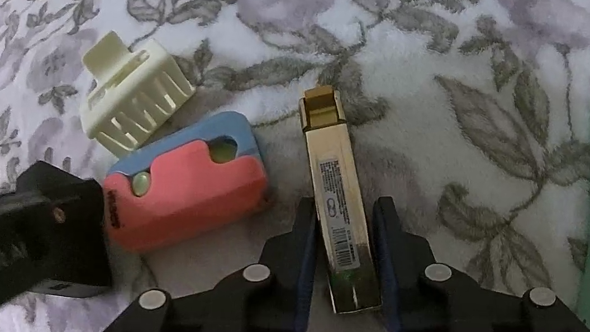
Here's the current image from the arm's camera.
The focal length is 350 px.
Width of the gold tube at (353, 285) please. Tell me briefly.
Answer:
Something like 1.5 centimetres.
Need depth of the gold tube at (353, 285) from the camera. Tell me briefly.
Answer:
Roughly 9.7 centimetres from the viewpoint.
